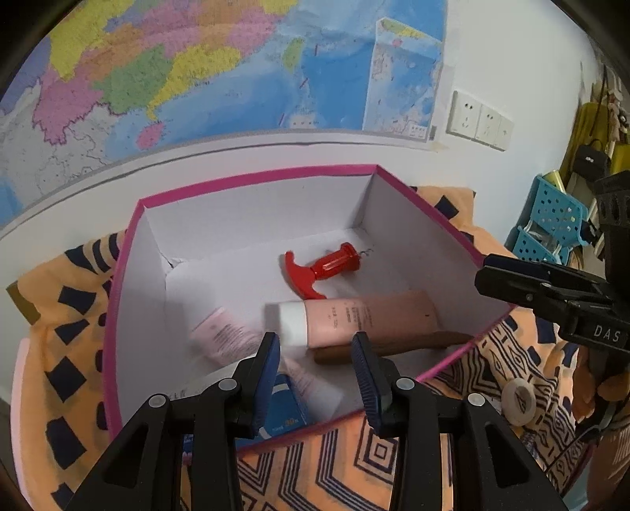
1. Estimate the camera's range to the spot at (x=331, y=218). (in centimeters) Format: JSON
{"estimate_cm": 32.5}
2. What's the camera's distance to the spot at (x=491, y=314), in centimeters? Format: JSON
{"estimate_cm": 17.8}
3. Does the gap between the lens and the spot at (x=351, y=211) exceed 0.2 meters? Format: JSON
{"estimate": true}
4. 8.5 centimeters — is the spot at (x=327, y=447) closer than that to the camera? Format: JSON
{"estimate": false}
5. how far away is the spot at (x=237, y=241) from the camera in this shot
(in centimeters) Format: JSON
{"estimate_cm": 28.8}
